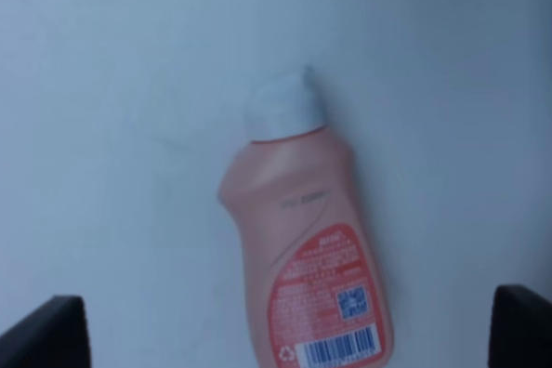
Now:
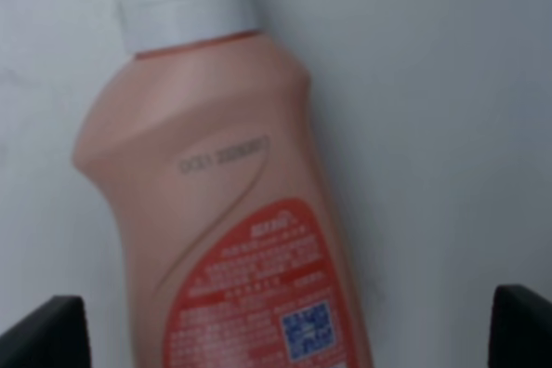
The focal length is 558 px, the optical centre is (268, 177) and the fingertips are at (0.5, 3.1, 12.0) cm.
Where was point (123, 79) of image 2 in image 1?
[244, 154]
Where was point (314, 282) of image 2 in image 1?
[355, 273]
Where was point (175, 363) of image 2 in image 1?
[274, 318]
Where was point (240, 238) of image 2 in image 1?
[313, 246]
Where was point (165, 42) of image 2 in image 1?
[271, 136]
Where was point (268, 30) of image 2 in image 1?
[329, 126]
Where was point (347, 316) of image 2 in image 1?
[375, 295]
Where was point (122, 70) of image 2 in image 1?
[244, 148]
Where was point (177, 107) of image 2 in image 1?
[278, 172]
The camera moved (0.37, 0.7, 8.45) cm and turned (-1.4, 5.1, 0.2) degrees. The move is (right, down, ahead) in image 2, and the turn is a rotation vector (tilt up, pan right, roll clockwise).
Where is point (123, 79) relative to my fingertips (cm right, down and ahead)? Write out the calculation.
In image 1: (244, 154)
Lens distortion: small
With the camera's turn undone = (244, 154) rotated by (1.4, -5.1, -0.2) degrees = (194, 140)
Disparity in x = 194 − 123 = 71 px
Pixels from centre = 194 − 268 = -74 px
Depth = (focal length × move right − pixels from centre × move ahead) / disparity = (558 × 0.37 − (-74) × 8.45) / 71 = (206.46 − (-625.3)) / 71 = 831.76 / 71 = 11.7 cm
Right of the camera = (x − centre x) × depth / focal length = (123 − 268) × 11.7 / 558 = -3.0 cm
Down from the camera = (y − centre y) × depth / focal length = (79 − 177) × 11.7 / 558 = -2.1 cm
Offset = (right, down, depth) − fingertips = (-3.0, -2.1, 11.7) − (0.5, 3.1, 12.0) = (-3.5, -5.2, -0.3) cm
Would closing now pinch that exact spot? no
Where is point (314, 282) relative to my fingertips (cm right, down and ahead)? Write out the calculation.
In image 1: (355, 273)
Lens distortion: small
With the camera's turn undone = (355, 273) rotated by (1.4, -5.1, -0.2) degrees = (305, 258)
Disparity in y = 258 − 282 = -24 px
Pixels from centre = 258 − 177 = 81 px
Depth = (focal length × move down − pixels from centre × move ahead) / disparity = (558 × 0.7 − 81 × 8.45) / (-24) = (390.6 − 684.45) / (-24) = -293.85 / (-24) = 12.2 cm
Right of the camera = (x − centre x) × depth / focal length = (314 − 268) × 12.2 / 558 = 1.0 cm
Down from the camera = (y − centre y) × depth / focal length = (282 − 177) × 12.2 / 558 = 2.3 cm
Offset = (right, down, depth) − fingertips = (1.0, 2.3, 12.2) − (0.5, 3.1, 12.0) = (0.5, -0.8, 0.2) cm
Would closing now pinch that exact spot? maybe
